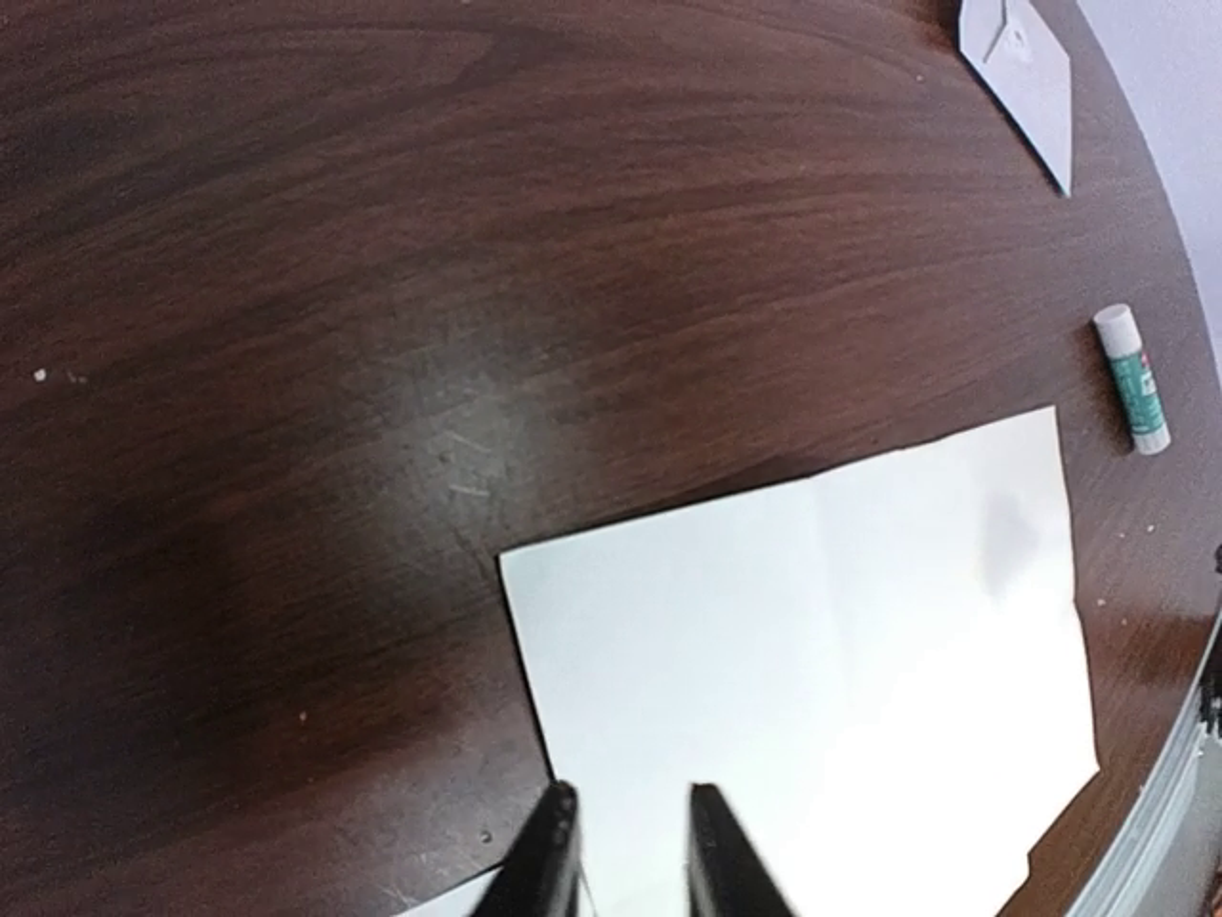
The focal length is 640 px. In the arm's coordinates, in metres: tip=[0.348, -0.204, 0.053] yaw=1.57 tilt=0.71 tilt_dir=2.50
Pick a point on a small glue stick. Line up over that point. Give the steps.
Small glue stick: pixel (1114, 323)
Spot straight below the gripper: (538, 737)
Gap right in the image ≈ 0.313 m
Gap up in the image ≈ 0.160 m
Image right, in the arm's axes = (cos(yaw), sin(yaw)) = (cos(1.57), sin(1.57)) = (0.001, 1.000)
Image up, in the arm's axes = (-sin(yaw), cos(yaw)) = (-1.000, 0.001)
Move = gap right * image right + gap up * image up = 0.313 * (0.001, 1.000) + 0.160 * (-1.000, 0.001) = (-0.160, 0.313) m
Target = tip + move = (0.348, -0.204) + (-0.160, 0.313) = (0.188, 0.109) m
Distance to move = sqrt((-0.160)^2 + 0.313^2) = 0.352 m
Lined up before moving (within 0.02 m)? 0.352 >= 0.02, so no
